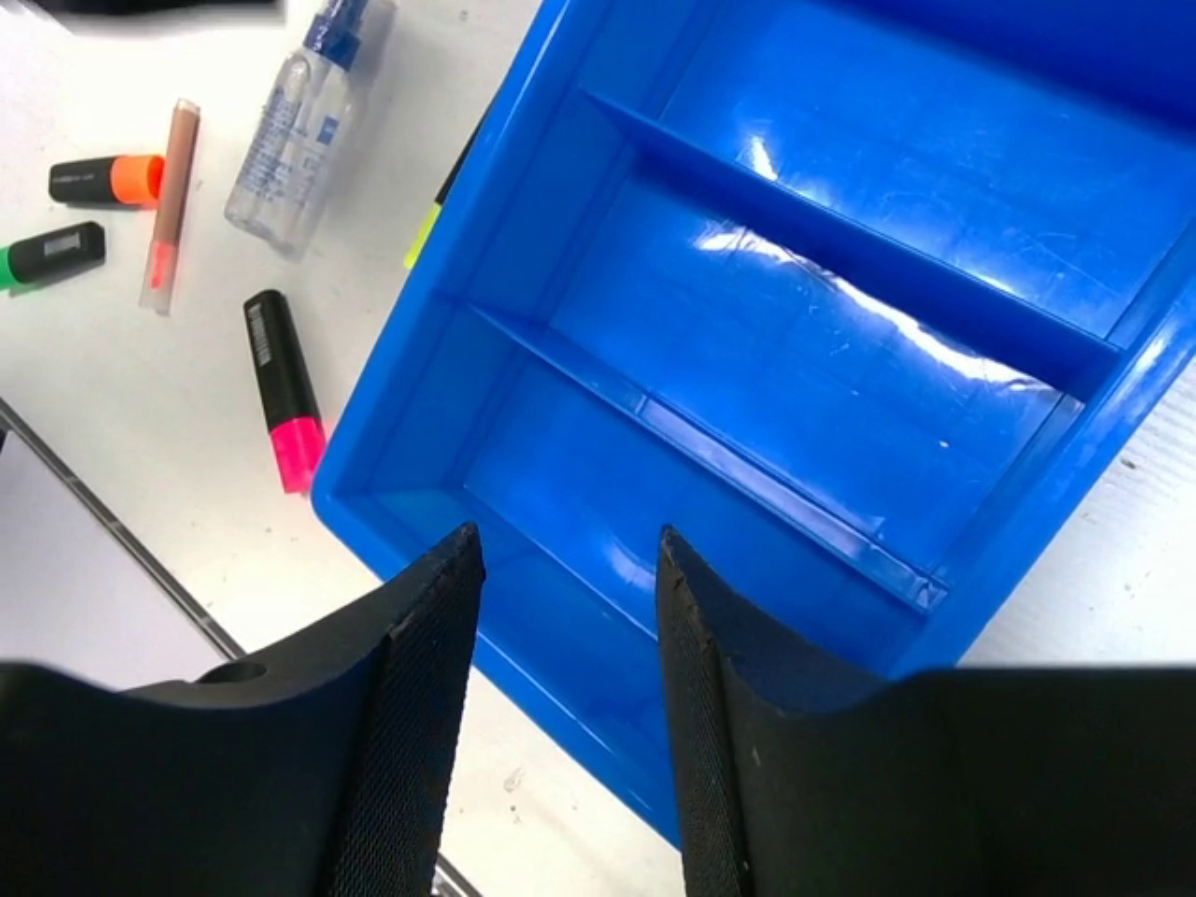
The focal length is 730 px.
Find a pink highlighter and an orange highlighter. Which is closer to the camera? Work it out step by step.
Pink highlighter: pixel (284, 384), depth ≈ 36.6 cm
Orange highlighter: pixel (184, 122), depth ≈ 40.6 cm
Compare the depths: 36.6 < 40.6
Answer: pink highlighter
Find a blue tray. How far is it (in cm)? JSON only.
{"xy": [811, 284], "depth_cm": 26.7}
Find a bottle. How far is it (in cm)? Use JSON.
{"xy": [281, 191], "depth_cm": 35.7}
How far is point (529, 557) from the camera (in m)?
0.302
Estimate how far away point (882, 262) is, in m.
0.227
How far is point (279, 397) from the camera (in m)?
0.366
